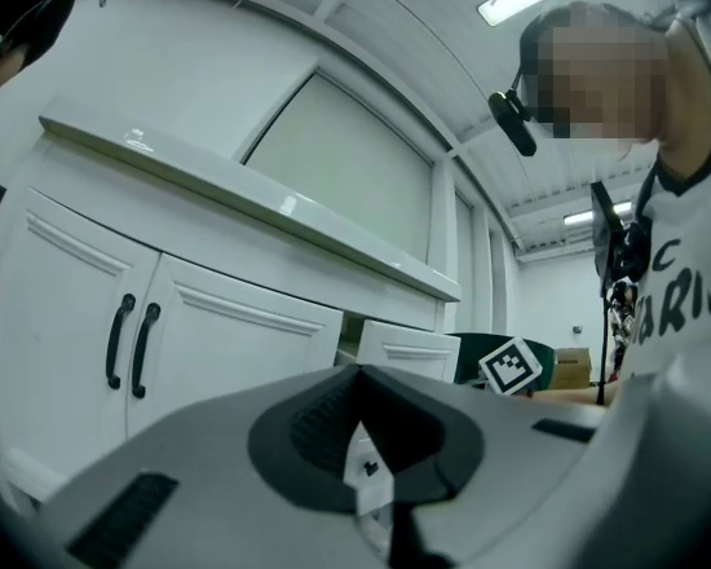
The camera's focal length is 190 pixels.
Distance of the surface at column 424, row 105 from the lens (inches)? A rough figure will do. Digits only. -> 52
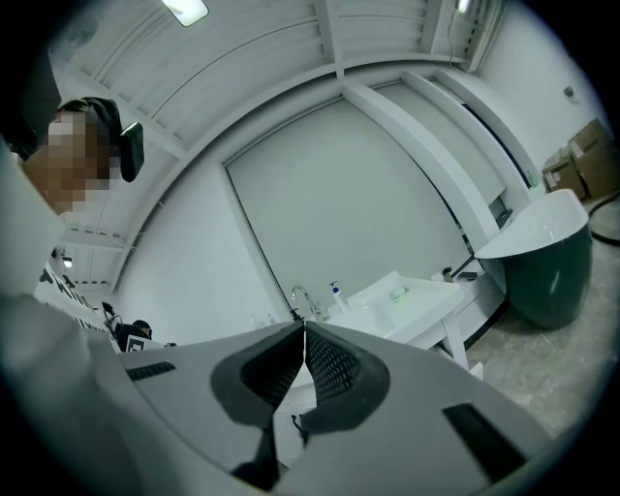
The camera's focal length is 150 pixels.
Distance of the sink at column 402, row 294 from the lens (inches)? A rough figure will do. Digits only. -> 20
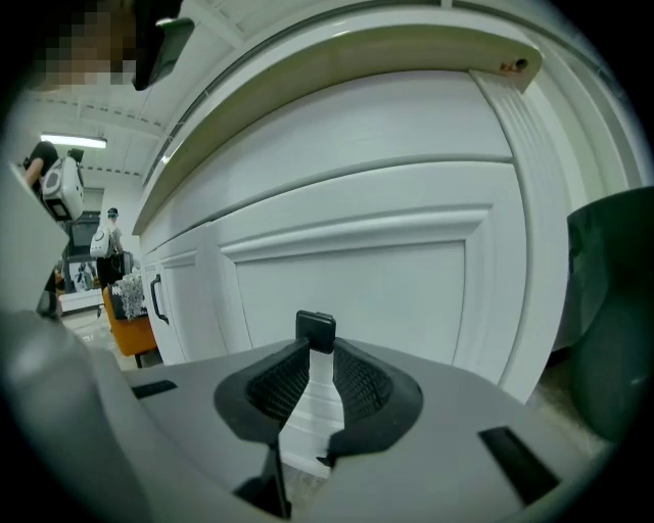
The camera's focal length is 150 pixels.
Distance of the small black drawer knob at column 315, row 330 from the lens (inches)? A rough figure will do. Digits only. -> 4
